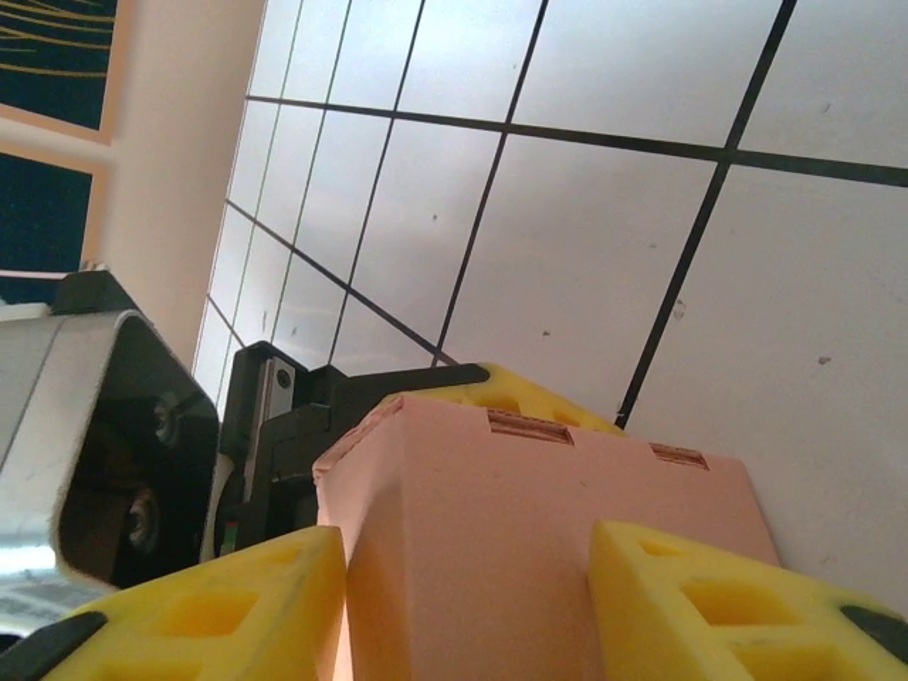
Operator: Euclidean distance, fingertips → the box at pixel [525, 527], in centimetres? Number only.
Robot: 1.1
